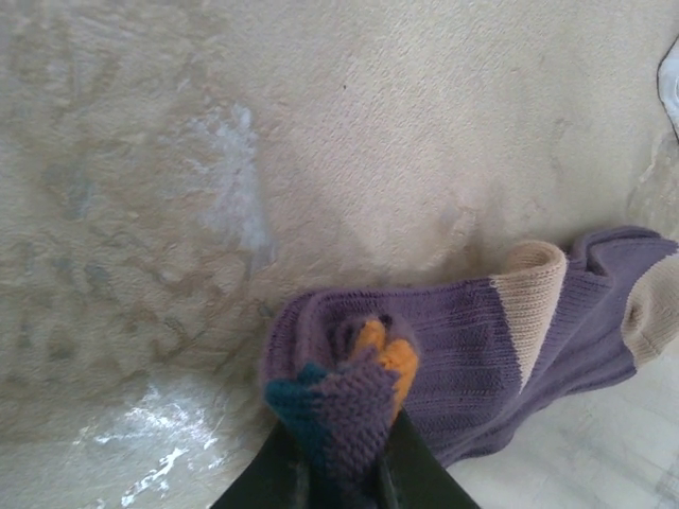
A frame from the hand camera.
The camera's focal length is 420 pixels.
Which one is more distant from the lens: the socks at pixel (477, 339) or the point at (277, 182)? The socks at pixel (477, 339).
Could you estimate how far the point at (579, 25) is from the camera? 139 mm.
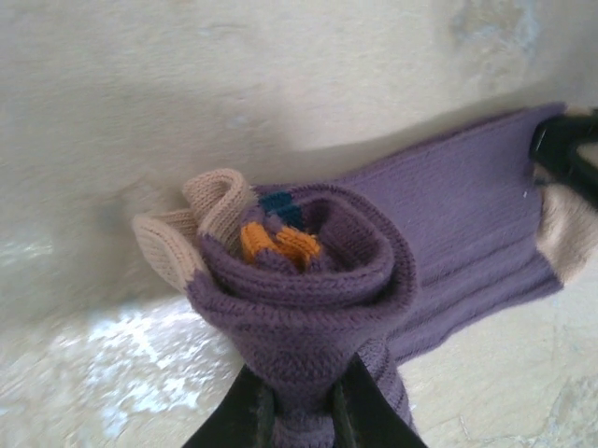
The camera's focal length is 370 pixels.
Which one is more distant from the lens: the point at (74, 122) or the point at (149, 416)? The point at (149, 416).
Could you estimate how far the point at (257, 101) is from the camera? 106 mm.
